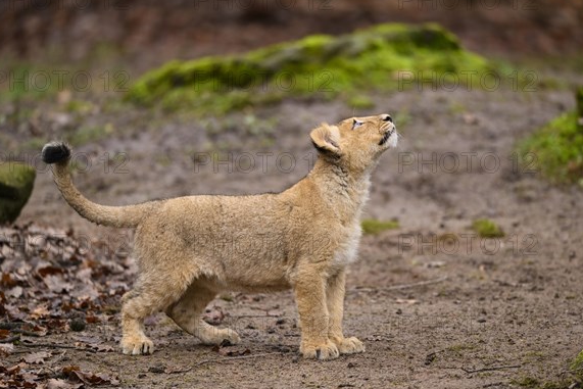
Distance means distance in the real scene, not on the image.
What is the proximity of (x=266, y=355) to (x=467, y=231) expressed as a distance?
1050 cm

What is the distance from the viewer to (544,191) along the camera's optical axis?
30.3 meters

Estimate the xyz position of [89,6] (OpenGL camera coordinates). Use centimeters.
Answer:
(-595, 553, -5603)

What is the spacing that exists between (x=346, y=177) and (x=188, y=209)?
5.02 ft

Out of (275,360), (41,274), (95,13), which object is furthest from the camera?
(95,13)

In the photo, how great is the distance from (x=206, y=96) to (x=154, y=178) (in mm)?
6538

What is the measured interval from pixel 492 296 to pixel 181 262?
536cm

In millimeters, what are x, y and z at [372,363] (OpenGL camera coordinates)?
(701, -1472, -16549)

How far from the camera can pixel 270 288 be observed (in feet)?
58.8

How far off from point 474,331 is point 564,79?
1098 inches

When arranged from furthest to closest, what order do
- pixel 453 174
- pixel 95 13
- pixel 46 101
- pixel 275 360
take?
1. pixel 95 13
2. pixel 46 101
3. pixel 453 174
4. pixel 275 360

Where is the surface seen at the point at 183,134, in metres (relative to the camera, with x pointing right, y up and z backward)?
(-2.07, 1.15, -36.41)

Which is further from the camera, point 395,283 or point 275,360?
point 395,283

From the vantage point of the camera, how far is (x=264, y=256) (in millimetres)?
17720

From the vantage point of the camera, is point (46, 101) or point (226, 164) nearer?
point (226, 164)

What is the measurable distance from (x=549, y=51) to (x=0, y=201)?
31179 mm

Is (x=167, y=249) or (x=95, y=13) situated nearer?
(x=167, y=249)

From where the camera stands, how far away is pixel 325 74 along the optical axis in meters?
39.6

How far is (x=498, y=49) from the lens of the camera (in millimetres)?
52516

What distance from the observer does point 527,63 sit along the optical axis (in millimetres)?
49517

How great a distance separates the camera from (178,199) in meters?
18.3

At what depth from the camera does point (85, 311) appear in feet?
66.1

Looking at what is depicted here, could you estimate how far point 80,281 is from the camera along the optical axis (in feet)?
71.8
